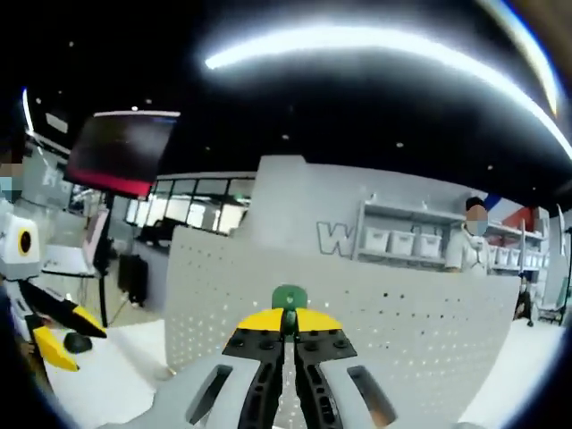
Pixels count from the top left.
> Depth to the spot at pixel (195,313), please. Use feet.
1.0
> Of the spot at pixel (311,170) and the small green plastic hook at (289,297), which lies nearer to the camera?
small green plastic hook at (289,297)
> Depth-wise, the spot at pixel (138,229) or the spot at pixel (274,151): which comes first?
spot at pixel (274,151)
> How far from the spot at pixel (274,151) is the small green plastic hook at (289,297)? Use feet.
10.5
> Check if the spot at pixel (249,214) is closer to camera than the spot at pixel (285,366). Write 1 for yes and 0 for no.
0
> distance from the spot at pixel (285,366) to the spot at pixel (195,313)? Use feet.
0.6
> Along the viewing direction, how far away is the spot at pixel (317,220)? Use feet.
9.2
